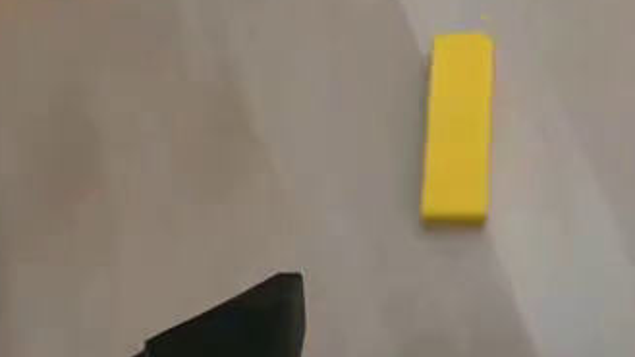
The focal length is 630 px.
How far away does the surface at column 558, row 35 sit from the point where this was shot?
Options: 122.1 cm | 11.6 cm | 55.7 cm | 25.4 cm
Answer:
25.4 cm
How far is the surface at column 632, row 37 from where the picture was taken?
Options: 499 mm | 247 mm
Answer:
247 mm
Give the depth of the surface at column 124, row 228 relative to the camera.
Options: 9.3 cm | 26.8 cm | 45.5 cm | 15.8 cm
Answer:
26.8 cm
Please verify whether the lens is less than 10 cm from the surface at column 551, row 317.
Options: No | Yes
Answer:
No
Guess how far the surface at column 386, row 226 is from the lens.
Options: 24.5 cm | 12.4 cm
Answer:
24.5 cm
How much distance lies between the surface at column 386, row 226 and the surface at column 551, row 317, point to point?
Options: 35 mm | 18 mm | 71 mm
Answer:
71 mm
